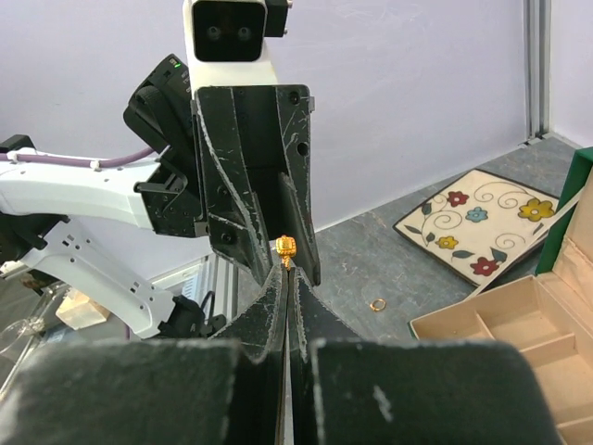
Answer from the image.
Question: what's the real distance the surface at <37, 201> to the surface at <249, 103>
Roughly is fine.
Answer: Somewhere around 29 cm.

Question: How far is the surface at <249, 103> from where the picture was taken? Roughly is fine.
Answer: Estimated at 22 cm.

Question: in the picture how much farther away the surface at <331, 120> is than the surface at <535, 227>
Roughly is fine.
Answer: Something like 17 cm.

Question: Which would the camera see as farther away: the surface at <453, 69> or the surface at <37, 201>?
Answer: It's the surface at <453, 69>.

